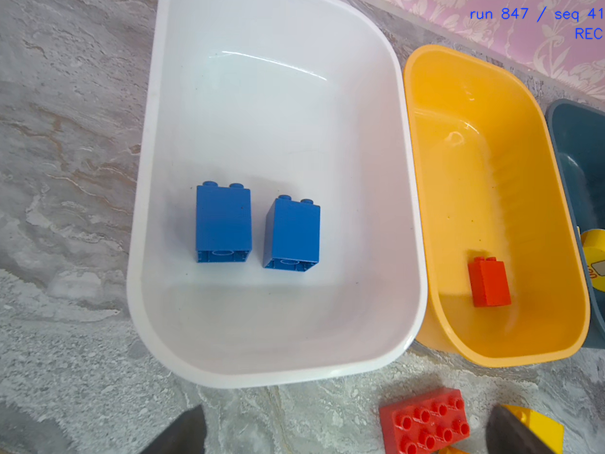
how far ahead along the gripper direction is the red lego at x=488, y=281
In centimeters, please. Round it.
about 19 cm

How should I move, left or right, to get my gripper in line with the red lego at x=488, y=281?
right

